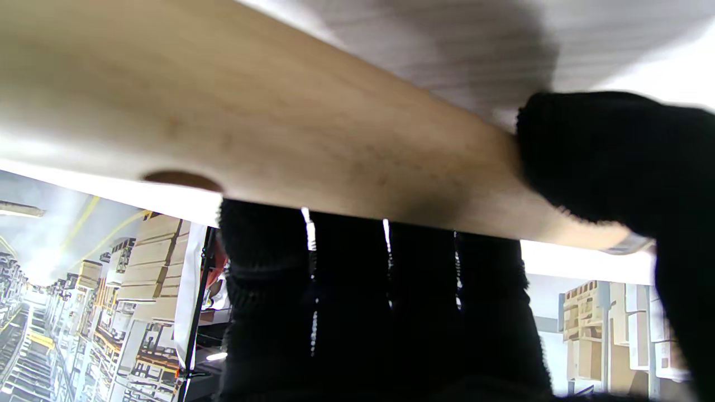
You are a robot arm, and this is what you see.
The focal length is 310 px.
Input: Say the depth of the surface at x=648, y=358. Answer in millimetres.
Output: 528 millimetres
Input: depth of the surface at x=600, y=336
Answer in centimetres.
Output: 55.7 centimetres
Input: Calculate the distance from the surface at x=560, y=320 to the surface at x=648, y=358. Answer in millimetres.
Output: 146 millimetres
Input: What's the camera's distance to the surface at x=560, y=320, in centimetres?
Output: 57.8 centimetres
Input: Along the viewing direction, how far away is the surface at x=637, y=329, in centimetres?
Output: 54.2 centimetres
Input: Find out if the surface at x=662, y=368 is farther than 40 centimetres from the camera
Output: Yep
